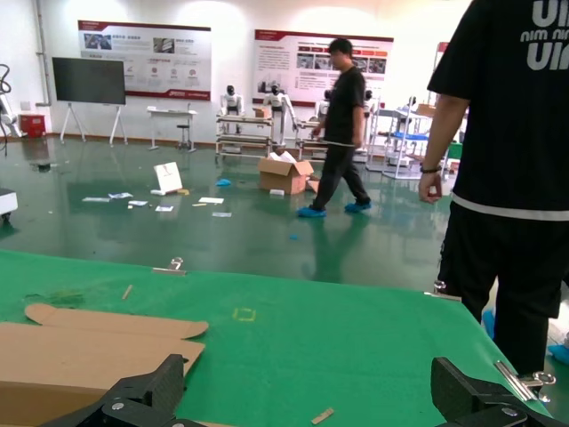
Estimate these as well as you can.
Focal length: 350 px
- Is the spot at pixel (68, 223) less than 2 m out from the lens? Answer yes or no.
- no
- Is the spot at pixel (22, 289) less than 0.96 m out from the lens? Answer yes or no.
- yes
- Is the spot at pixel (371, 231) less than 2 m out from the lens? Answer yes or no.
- no
